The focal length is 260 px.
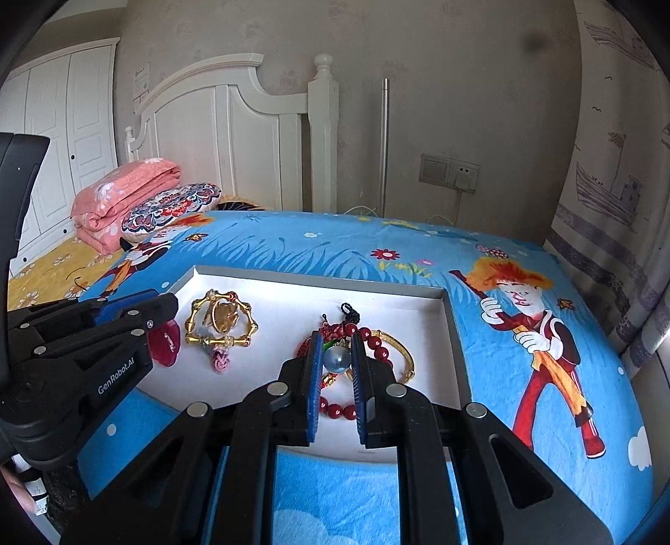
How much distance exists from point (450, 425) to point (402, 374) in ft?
0.457

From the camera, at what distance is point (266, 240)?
1.342 feet

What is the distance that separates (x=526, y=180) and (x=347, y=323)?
0.713m

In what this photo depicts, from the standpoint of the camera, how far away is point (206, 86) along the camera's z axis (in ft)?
2.465

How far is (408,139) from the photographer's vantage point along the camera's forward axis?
66.6 cm

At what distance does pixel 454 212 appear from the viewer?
718 mm

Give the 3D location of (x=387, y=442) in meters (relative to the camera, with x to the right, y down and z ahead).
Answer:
(0.015, 0.048, 0.064)

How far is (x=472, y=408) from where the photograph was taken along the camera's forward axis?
6.4 centimetres

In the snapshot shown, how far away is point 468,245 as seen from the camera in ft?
1.318

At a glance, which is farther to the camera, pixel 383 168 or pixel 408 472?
pixel 383 168

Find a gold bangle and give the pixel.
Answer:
[402, 352]

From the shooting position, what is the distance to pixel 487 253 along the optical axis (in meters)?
0.387

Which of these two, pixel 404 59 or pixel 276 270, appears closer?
pixel 276 270

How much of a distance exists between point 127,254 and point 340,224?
0.427 metres

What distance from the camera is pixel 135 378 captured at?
0.076 metres

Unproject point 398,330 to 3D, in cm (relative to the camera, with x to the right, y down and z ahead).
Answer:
(5.9, 5.1, 24.1)

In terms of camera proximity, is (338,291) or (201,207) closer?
(338,291)

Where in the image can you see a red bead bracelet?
[335,409]

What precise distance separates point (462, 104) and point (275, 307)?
720 mm
